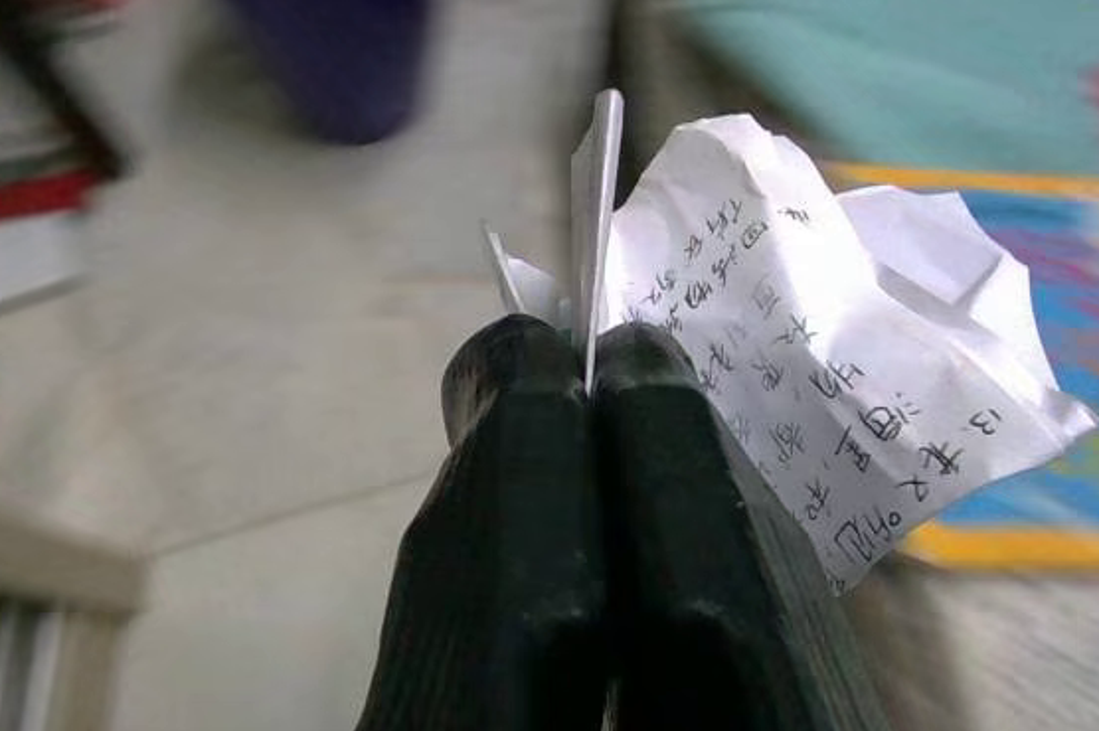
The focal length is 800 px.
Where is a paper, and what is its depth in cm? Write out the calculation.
Position in the image: (856, 332)
Opposite edges: (671, 136), (978, 485)
Size in pixels = √((978 - 671)² + (485 - 136)²) = 465 px
Physical size ≈ 6.1 cm
Distance = focal length × physical size / size in pixels = 800 × 6.1 / 465 = 10.5 cm
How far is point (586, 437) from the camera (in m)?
0.069
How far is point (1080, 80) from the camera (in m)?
0.417
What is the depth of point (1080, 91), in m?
0.413
